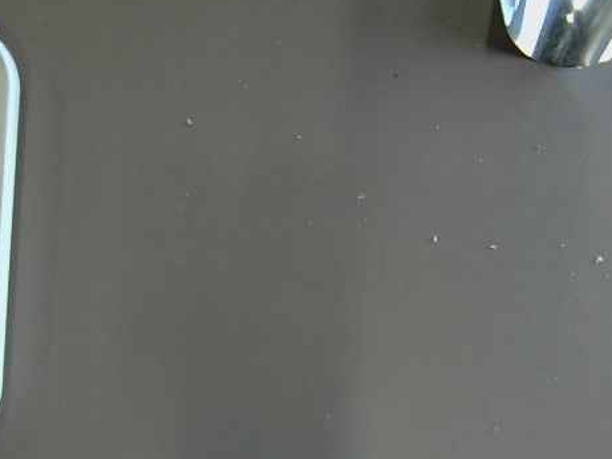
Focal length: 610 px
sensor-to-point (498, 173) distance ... 30.0 cm
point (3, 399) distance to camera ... 33.4 cm
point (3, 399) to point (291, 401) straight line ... 15.5 cm
